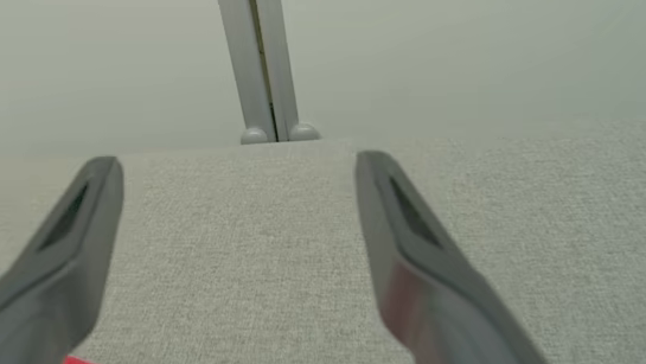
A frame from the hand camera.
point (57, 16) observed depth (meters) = 0.738
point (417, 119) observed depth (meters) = 0.776
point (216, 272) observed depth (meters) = 0.341
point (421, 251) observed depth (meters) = 0.088
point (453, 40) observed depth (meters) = 0.722
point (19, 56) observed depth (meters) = 0.774
